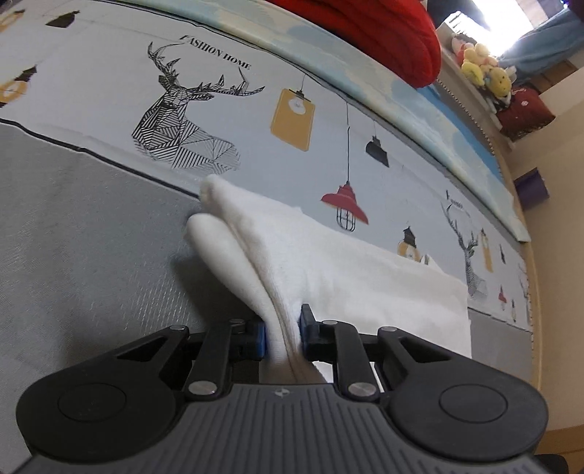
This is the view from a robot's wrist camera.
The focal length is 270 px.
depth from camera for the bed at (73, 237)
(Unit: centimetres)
About 18 centimetres.
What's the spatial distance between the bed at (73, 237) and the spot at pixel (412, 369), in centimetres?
About 25 centimetres.
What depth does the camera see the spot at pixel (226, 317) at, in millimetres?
About 228 millimetres.
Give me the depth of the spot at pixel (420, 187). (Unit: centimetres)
About 48 centimetres.
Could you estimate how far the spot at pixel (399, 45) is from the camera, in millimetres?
About 541 millimetres.
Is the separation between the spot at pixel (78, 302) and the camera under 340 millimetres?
Yes.
